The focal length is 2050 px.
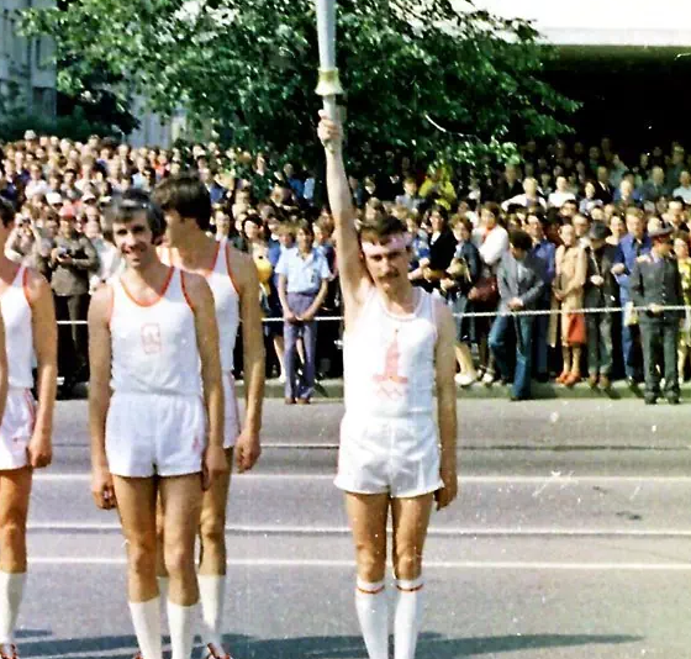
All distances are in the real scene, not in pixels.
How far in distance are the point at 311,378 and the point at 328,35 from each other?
13.7 metres

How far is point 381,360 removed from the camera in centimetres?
772

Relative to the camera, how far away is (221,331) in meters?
8.32

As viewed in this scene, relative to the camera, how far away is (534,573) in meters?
10.5

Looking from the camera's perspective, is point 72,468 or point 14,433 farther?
point 72,468

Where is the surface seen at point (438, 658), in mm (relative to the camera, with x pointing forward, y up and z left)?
(8588, -1381, -391)

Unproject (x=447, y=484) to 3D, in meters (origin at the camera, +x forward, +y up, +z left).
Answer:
(7.79, -0.59, -0.39)

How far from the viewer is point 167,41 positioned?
76.5 feet

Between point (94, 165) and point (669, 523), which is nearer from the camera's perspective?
point (669, 523)

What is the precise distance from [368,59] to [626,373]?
15.7 ft

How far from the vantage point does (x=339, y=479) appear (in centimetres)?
772

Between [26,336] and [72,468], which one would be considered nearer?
[26,336]

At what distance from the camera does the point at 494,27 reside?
25.1 meters

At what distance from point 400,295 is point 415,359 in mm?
254

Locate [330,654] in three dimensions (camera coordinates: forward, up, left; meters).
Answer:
(8.65, -1.38, 0.07)

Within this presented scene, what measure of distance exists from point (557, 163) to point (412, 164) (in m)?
3.73

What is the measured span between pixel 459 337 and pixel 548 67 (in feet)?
39.5

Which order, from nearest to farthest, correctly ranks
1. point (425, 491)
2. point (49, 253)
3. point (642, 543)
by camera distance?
point (425, 491) → point (642, 543) → point (49, 253)

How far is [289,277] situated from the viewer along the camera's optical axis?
2107 centimetres

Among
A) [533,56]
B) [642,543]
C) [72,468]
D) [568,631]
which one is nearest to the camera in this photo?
[568,631]

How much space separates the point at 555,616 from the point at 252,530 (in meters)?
3.04

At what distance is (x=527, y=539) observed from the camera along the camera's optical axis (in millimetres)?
11739

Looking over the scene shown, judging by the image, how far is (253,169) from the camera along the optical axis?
24331 millimetres
